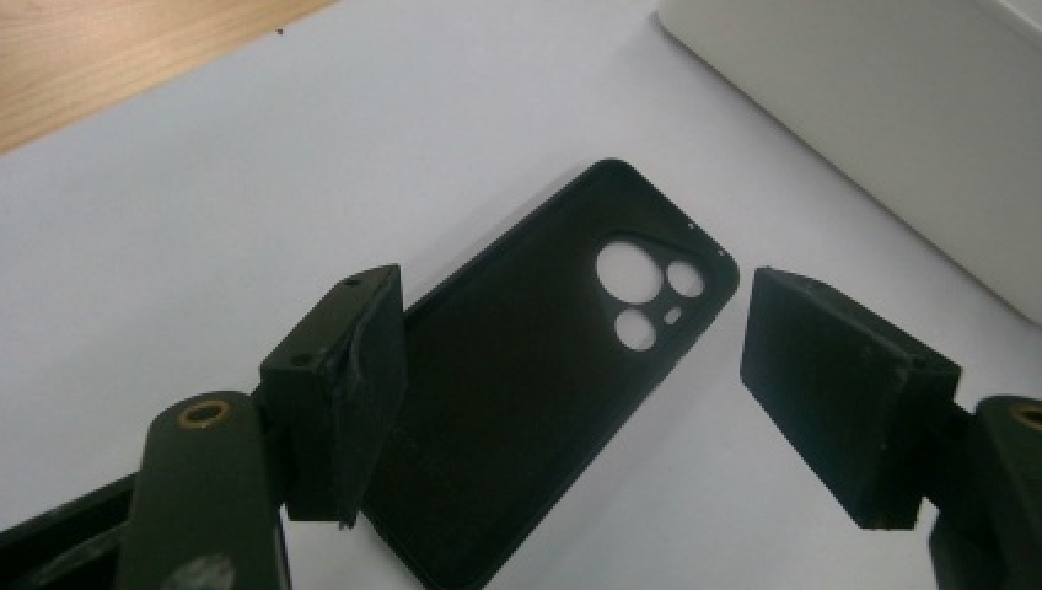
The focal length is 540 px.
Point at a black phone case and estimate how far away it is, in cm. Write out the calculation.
Location: (529, 384)
Edge pixels: (433, 293), (604, 441)
Span in the image = sqrt((604 - 433)^2 + (441 - 293)^2) = 226 px
True span ≈ 8.0 cm
Depth = focal length * true span / span in the image = 540 * 8.0 / 226 = 19.1 cm
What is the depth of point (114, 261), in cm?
17.4
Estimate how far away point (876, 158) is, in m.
0.257
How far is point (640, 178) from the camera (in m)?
0.235
